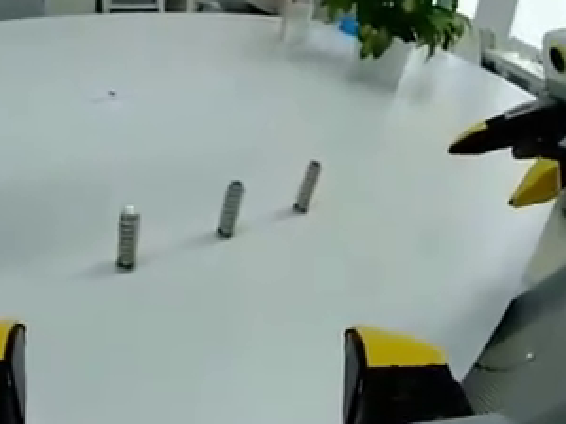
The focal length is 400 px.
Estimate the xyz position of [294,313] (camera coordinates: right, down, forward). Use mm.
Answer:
(11, 83, 322)

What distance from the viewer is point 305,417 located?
0.249 meters

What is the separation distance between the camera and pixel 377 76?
0.930 metres

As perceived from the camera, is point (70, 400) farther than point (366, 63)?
No

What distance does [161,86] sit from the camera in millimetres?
630

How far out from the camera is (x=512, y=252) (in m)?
0.476

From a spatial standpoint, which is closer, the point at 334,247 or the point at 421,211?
the point at 334,247

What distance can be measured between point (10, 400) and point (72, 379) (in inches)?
6.95

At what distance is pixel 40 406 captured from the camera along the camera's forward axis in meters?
0.195

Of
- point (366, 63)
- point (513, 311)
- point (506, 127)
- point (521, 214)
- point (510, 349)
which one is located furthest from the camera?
point (366, 63)

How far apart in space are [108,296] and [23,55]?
62.2 cm

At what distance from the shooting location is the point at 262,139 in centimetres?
55.7

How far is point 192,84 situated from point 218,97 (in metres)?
0.067

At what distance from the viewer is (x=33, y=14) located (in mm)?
1045

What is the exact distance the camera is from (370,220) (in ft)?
1.496

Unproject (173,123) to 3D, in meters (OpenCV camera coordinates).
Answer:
(-0.150, -0.121, 0.527)

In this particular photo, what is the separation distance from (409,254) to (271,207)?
16.2 cm

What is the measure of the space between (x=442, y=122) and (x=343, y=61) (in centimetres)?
37.9

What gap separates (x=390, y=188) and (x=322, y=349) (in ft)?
0.948

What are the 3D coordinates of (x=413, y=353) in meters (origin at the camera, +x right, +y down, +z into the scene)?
(0.036, 0.038, 0.099)

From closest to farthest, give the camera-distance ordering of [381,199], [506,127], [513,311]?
[506,127], [513,311], [381,199]

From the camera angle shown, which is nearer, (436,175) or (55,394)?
(55,394)

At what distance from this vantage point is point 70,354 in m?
0.231
